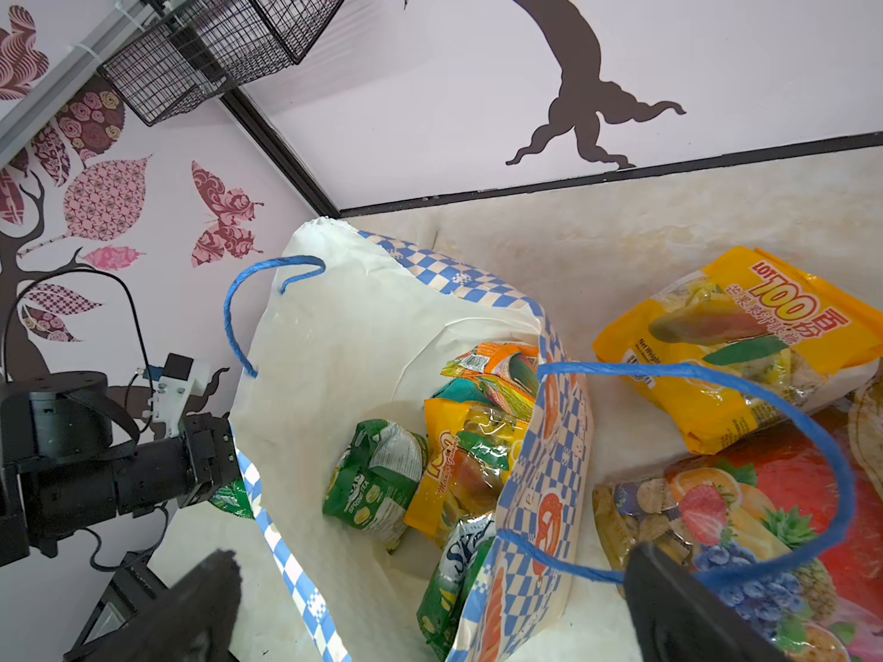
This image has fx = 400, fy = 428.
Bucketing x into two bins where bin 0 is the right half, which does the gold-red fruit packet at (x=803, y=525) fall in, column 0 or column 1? column 0
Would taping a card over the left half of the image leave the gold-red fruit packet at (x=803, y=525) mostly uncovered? yes
